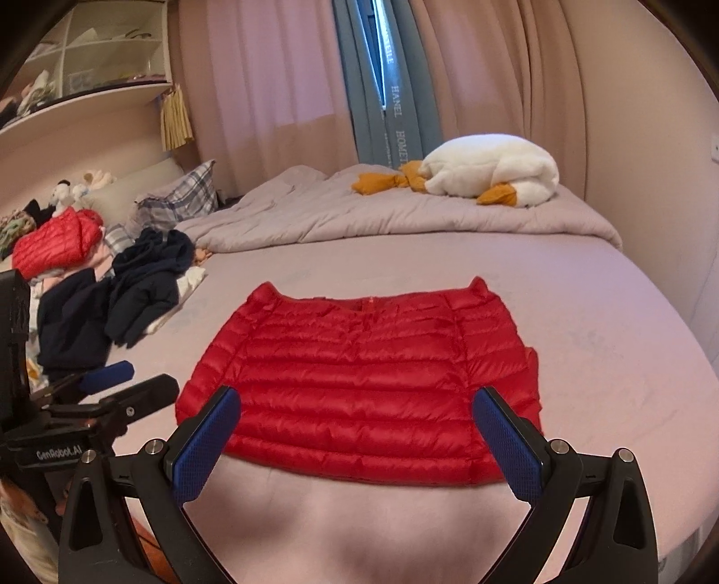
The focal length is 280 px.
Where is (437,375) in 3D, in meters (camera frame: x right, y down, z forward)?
(0.077, 0.065, 0.260)

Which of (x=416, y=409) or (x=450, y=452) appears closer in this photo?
(x=450, y=452)

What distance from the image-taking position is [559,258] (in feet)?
1.777

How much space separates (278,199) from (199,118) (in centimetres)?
91.4

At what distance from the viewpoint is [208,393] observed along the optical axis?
29.0 centimetres

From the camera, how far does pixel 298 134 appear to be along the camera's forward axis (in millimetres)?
1304

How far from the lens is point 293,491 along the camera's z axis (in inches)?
9.88

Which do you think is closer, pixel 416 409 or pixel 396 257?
pixel 416 409

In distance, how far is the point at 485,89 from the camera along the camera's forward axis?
3.092ft

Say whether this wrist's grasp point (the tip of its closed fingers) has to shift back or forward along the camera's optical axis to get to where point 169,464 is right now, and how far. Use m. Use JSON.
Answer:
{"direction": "back", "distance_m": 0.072}

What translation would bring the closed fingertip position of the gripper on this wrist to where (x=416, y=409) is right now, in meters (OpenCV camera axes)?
(0.051, 0.054, 0.108)

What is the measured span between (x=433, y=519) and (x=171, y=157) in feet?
6.841

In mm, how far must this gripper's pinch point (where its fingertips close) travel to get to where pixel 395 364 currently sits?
152

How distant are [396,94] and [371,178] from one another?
0.578 m

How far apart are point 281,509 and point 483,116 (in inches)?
62.97

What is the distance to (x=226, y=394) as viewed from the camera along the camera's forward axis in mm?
98

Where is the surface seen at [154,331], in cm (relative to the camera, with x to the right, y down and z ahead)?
(-52.6, 5.8, 57.4)

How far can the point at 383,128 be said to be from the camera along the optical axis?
1.203 meters

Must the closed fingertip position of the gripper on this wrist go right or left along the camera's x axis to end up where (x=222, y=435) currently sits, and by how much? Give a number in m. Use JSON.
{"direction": "left", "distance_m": 0.053}

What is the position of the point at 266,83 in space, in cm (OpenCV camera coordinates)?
(-52.1, -127.0, 111.4)

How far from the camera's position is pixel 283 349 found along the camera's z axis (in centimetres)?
31.9

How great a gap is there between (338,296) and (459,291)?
262mm

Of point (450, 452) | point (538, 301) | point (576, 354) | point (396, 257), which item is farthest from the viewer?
point (396, 257)

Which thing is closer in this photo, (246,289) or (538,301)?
(538,301)

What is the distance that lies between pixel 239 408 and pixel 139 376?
54.5 centimetres

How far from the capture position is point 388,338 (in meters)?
0.311

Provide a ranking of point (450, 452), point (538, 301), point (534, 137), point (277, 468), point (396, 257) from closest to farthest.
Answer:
point (450, 452)
point (277, 468)
point (538, 301)
point (396, 257)
point (534, 137)
